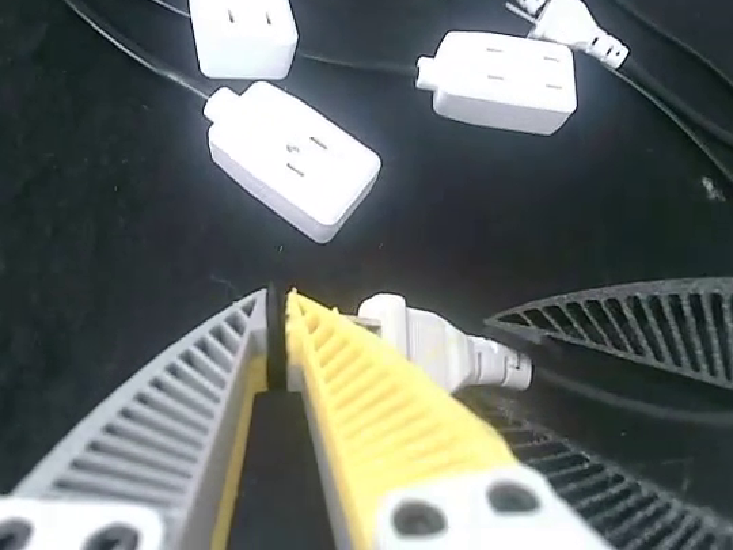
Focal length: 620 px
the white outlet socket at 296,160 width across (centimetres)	3
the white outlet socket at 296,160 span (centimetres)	6
